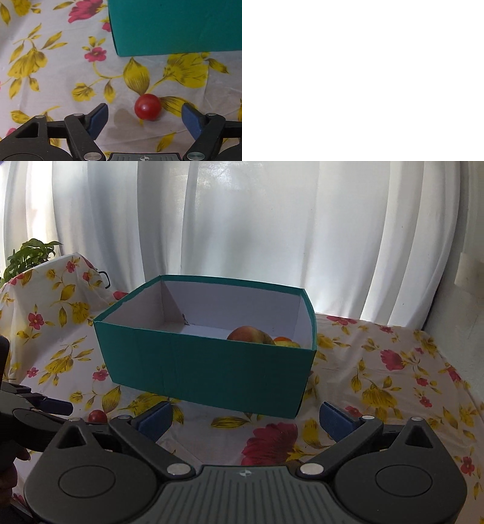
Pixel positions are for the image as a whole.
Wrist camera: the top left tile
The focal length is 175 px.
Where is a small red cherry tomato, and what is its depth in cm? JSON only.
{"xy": [148, 110], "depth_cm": 16.2}
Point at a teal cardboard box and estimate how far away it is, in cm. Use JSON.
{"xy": [202, 15], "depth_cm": 17.9}
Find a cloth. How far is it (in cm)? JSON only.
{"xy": [27, 50], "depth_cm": 24.4}
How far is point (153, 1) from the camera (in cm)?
16.4
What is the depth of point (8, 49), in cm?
24.7
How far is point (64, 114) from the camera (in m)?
0.177
